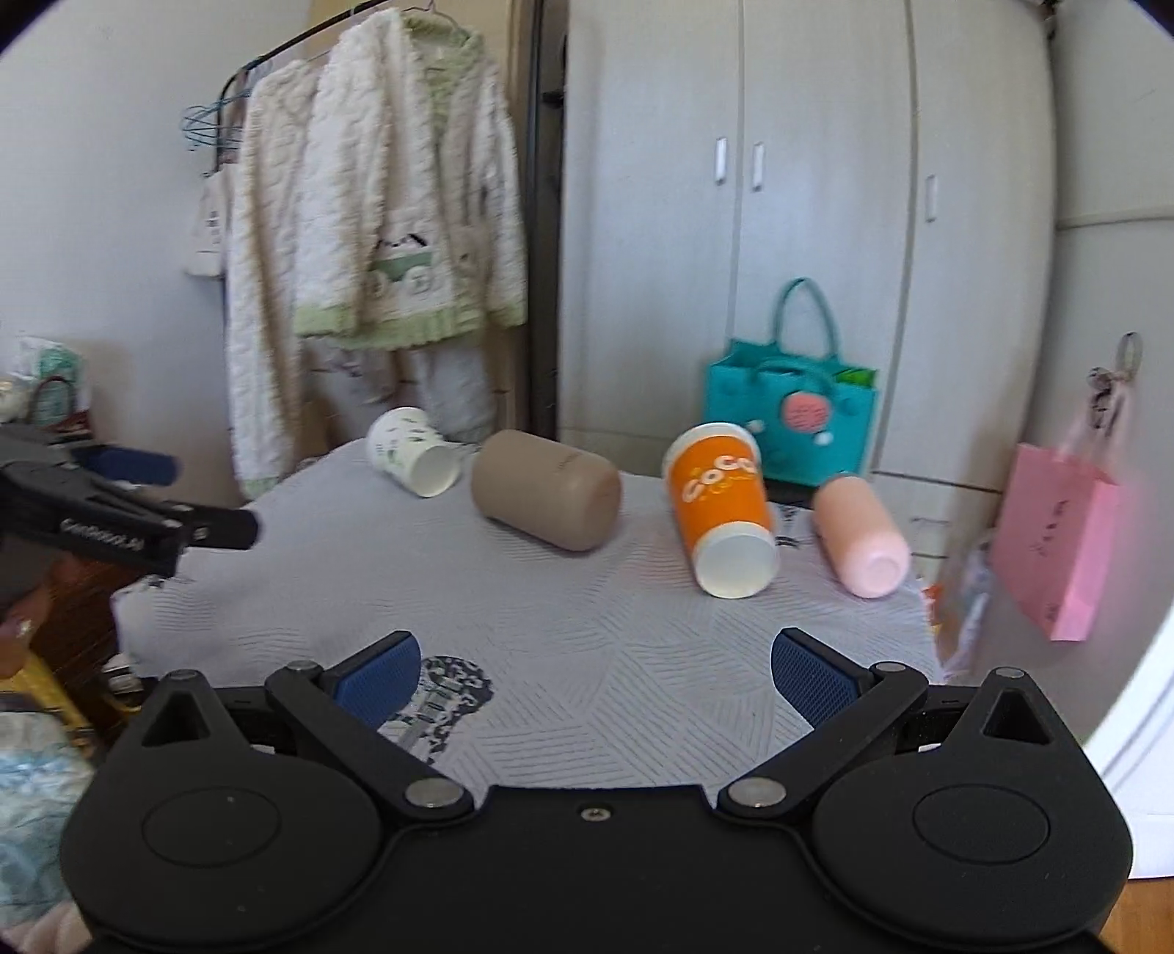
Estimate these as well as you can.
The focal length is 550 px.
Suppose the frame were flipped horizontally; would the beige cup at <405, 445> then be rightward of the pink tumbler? Yes
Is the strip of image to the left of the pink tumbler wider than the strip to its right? Yes
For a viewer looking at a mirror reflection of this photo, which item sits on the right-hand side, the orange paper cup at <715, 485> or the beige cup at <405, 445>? The beige cup
